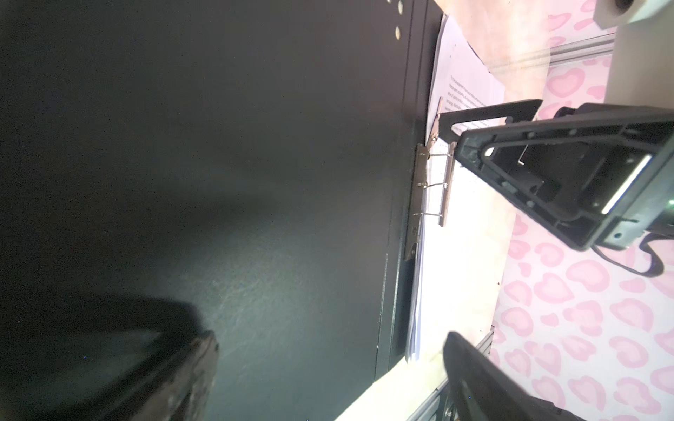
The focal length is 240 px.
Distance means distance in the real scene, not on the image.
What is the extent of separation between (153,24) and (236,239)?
7.5 centimetres

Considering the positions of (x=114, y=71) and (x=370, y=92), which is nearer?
(x=114, y=71)

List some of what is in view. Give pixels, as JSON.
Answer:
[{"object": "metal clip", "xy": [443, 189]}]

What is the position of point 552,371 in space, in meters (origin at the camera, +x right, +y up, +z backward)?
(0.568, -0.383, -0.598)

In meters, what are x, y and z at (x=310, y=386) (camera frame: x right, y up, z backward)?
(-0.012, -0.108, -0.155)

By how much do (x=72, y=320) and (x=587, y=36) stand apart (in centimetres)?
97.9

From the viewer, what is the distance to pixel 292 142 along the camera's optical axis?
117 mm

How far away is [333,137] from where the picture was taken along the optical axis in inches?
5.28

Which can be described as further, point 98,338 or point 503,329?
point 503,329

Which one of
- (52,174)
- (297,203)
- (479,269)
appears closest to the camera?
(52,174)

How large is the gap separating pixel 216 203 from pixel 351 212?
0.276ft

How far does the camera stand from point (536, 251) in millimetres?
641

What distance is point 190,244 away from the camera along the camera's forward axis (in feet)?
0.30

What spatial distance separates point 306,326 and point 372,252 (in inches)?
2.71

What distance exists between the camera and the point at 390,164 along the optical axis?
6.99 inches

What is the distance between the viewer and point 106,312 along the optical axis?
7.8 centimetres

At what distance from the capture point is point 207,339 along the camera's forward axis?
0.287 feet

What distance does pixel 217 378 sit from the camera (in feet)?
0.36
